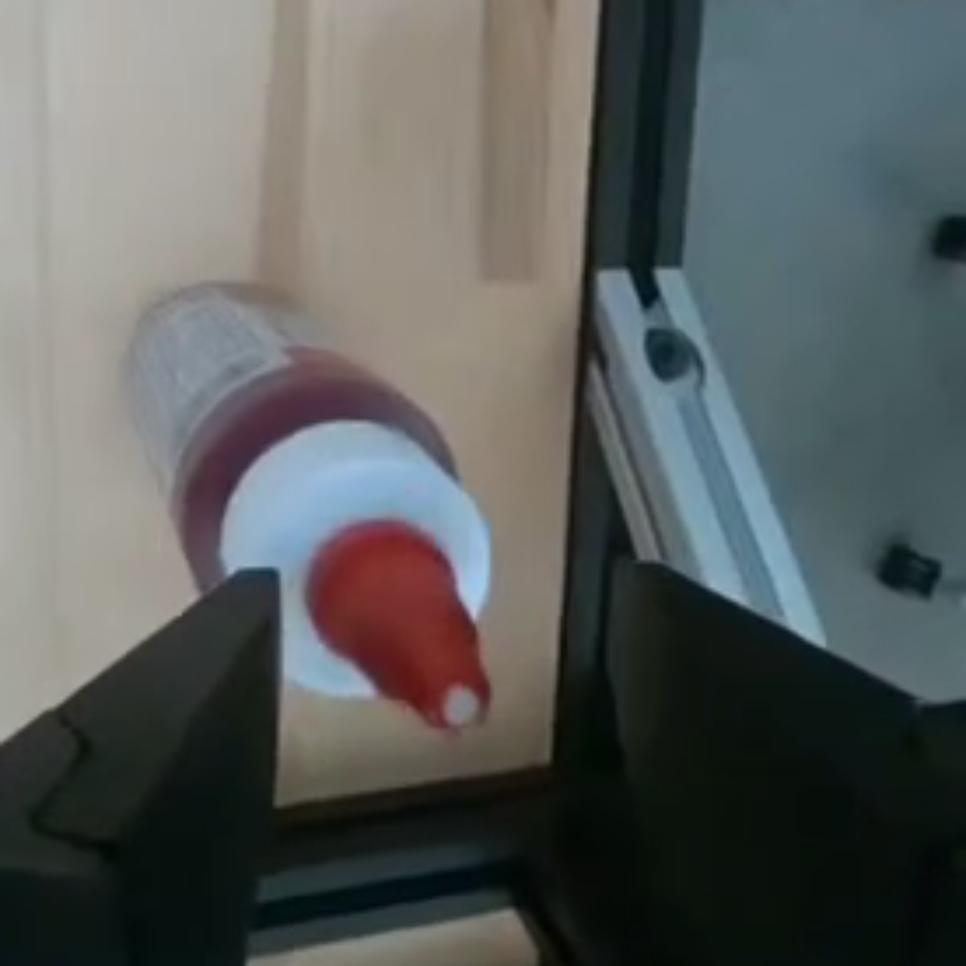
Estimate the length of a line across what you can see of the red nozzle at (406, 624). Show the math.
Real size ≈ 1.4 cm
Edges: (336, 654), (459, 603)
Size in pixels = √((459 − 336)² + (654 − 603)²) = 133 px
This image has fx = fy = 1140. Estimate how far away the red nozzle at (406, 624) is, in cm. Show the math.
Distance from the camera = focal length × real size / size in pixels = 1140 × 1.4 / 133 = 12.0 cm
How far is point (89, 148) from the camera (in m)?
0.198
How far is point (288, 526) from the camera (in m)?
0.125
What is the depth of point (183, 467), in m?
0.149
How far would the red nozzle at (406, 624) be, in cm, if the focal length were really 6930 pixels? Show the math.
Distance from the camera = focal length × real size / size in pixels = 6930 × 1.4 / 133 = 72.9 cm
